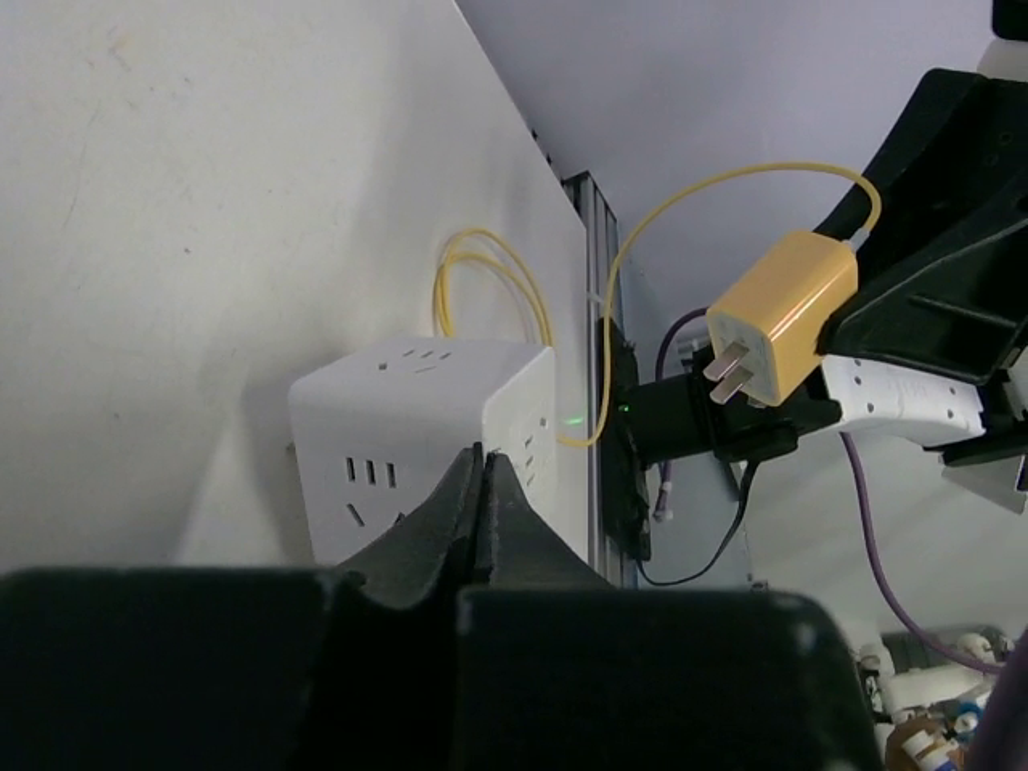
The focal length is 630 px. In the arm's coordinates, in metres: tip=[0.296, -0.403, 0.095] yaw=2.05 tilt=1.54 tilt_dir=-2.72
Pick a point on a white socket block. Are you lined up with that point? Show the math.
White socket block: pixel (383, 418)
Where the gripper would land, going straight down: (358, 503)
Gap right in the picture ≈ -0.013 m, after correcting for the viewing angle (in raw pixels, the point is right of the landing spot)
Gap up in the picture ≈ 0.014 m
Picture right, in the arm's axes = (cos(yaw), sin(yaw)) = (cos(2.05), sin(2.05)) = (-0.461, 0.887)
Picture up, in the arm's axes = (-sin(yaw), cos(yaw)) = (-0.887, -0.461)
Move = gap right × picture right + gap up × picture up = -0.013 × (-0.461, 0.887) + 0.014 × (-0.887, -0.461) = (-0.006, -0.018) m
Goal = tip + move = (0.296, -0.403) + (-0.006, -0.018) = (0.290, -0.421) m
Length of the move = √((-0.006)² + (-0.018)²) = 0.019 m
Lined up (within 0.02 m)? 0.019 < 0.02, so yes
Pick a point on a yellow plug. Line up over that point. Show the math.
Yellow plug: pixel (765, 322)
Where the gripper would land, going straight down: (358, 503)
Gap right in the picture ≈ 0.055 m
Gap up in the picture ≈ 0.058 m
Picture right, in the arm's axes = (cos(yaw), sin(yaw)) = (cos(2.05), sin(2.05)) = (-0.461, 0.887)
Picture up, in the arm's axes = (-sin(yaw), cos(yaw)) = (-0.887, -0.461)
Move = gap right × picture right + gap up × picture up = 0.055 × (-0.461, 0.887) + 0.058 × (-0.887, -0.461) = (-0.077, 0.022) m
Goal = tip + move = (0.296, -0.403) + (-0.077, 0.022) = (0.219, -0.381) m
Length of the move = √((-0.077)² + 0.022²) = 0.080 m
Lined up before the move (within 0.02 m)? 0.080 ≥ 0.02, so no
